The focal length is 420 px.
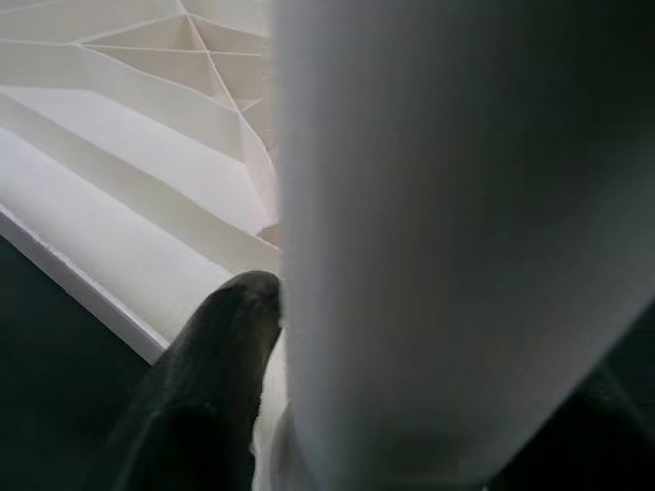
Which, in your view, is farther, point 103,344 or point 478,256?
point 103,344

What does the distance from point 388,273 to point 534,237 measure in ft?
0.10

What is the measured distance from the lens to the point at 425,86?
0.05 m

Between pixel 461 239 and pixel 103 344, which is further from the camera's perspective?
pixel 103 344

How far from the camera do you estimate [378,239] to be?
6.3cm

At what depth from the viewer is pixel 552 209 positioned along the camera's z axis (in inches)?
2.84

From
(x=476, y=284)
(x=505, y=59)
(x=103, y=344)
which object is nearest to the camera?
(x=505, y=59)

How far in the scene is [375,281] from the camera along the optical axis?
0.220 feet

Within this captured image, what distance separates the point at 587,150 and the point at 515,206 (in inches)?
0.58

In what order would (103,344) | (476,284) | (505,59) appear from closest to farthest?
(505,59) < (476,284) < (103,344)

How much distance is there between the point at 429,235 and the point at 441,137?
0.01 metres

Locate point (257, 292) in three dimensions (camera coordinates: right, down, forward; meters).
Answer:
(-0.013, 0.009, 0.076)

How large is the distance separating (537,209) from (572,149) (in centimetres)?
1.1

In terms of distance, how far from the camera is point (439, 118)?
0.185ft

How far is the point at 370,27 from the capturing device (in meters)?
0.07

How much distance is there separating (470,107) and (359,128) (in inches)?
1.01

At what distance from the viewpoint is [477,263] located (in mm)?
70

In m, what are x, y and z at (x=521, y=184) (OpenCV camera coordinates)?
(0.029, -0.008, 0.061)

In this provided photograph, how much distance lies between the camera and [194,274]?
0.15 meters

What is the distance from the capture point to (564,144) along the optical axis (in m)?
0.06

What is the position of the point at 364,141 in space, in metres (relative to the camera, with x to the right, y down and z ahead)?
(0.005, -0.014, 0.058)

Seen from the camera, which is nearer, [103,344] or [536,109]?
[536,109]

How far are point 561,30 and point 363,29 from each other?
0.132 feet
